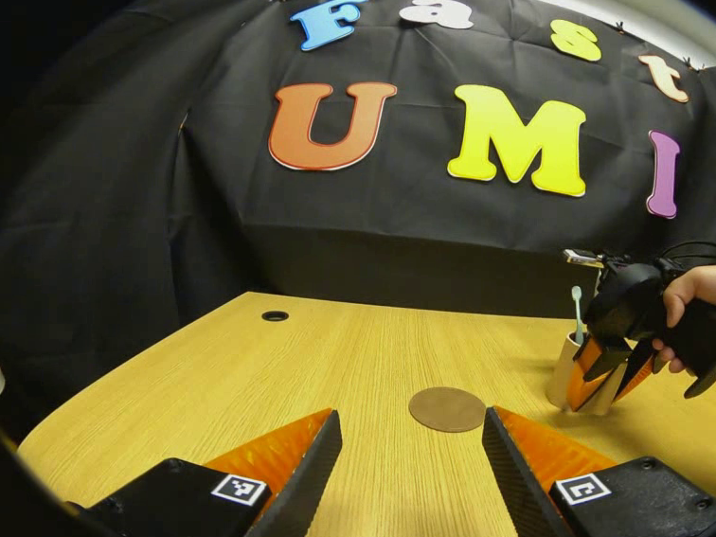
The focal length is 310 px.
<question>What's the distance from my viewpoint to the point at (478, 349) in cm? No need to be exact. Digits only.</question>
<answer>43</answer>
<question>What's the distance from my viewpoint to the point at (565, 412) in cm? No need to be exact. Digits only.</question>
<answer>25</answer>
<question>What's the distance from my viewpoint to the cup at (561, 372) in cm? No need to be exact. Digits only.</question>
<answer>27</answer>
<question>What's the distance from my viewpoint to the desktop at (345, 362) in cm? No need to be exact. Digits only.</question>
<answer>38</answer>
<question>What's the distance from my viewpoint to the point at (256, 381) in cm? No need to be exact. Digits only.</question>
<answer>32</answer>
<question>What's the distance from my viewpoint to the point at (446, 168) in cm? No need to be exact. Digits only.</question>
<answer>60</answer>
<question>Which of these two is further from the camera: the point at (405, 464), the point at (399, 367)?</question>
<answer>point at (399, 367)</answer>
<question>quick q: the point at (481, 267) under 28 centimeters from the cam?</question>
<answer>no</answer>
